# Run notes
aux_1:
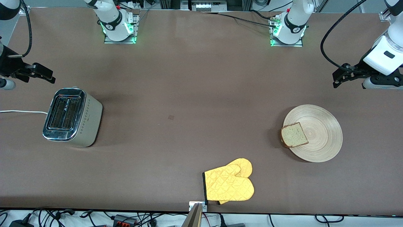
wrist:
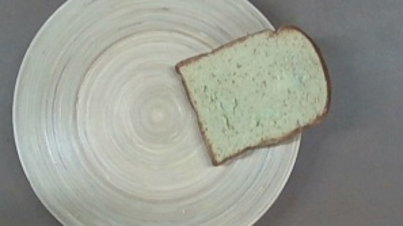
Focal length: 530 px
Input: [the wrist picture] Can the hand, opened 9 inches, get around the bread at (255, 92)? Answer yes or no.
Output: yes
